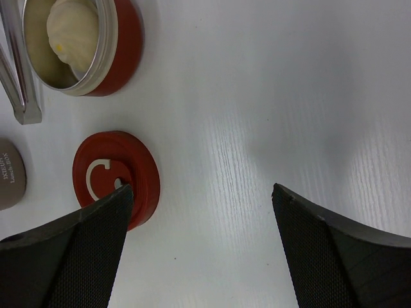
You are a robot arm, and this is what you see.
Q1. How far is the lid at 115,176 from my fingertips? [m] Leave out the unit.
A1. 0.156

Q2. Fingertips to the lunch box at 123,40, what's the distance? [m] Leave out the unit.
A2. 0.161

